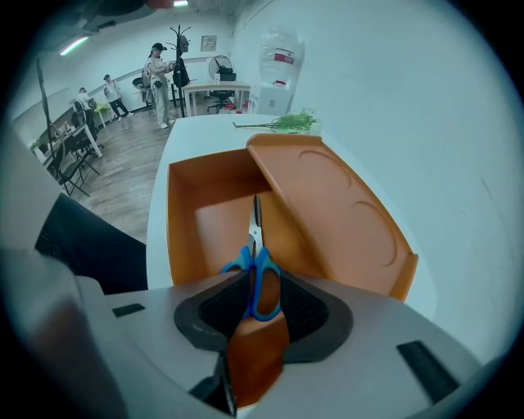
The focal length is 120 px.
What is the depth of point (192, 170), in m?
0.146
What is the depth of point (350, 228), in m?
0.110
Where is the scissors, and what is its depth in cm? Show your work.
Location: (250, 258)
Opposite edges: (221, 270), (269, 255)
Apparent span = sqrt((269 - 221)^2 + (270 - 255)^2) = 50 px
Actual span: about 5.5 cm
Distance = focal length * actual span / apparent span = 120 * 5.5 / 50 = 13.2 cm
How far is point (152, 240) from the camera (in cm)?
12.9
